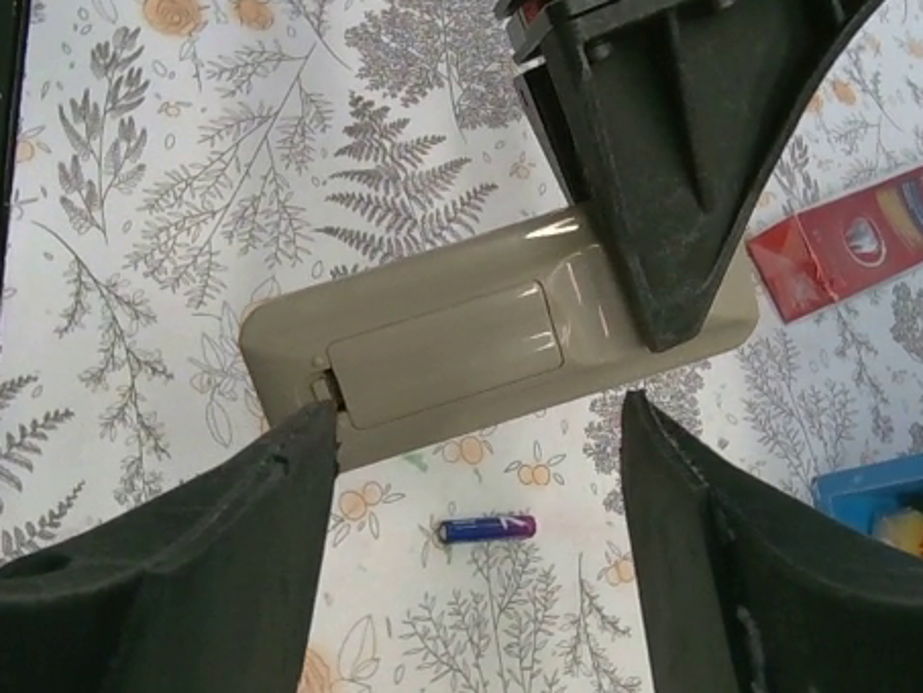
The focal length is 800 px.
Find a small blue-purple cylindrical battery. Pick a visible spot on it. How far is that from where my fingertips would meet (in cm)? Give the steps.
Where the fingertips would meet: at (478, 418), depth ≈ 14.9 cm
Small blue-purple cylindrical battery: at (481, 528), depth ≈ 35.1 cm
Ahead = object depth − fingertip depth = 35.1 − 14.9 = 20.2 cm
Right of the fingertips ≈ 0.0 cm
Down from the fingertips ≈ 7.5 cm
Distance = √(ahead² + right² + down²) = √(20.2² + 0.0² + 7.5²) = 21.5 cm
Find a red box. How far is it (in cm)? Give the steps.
Position in the image: (854, 243)
Opposite edges: (862, 189), (900, 274)
Size in pixels = √((900 − 862)² + (274 − 189)²) = 93 px
True size ≈ 5.5 cm
Depth = focal length × true size ÷ size in pixels = 800 × 5.5 ÷ 93 = 47.3 cm
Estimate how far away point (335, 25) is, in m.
0.423
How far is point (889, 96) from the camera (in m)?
0.582
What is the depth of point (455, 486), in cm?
36.3
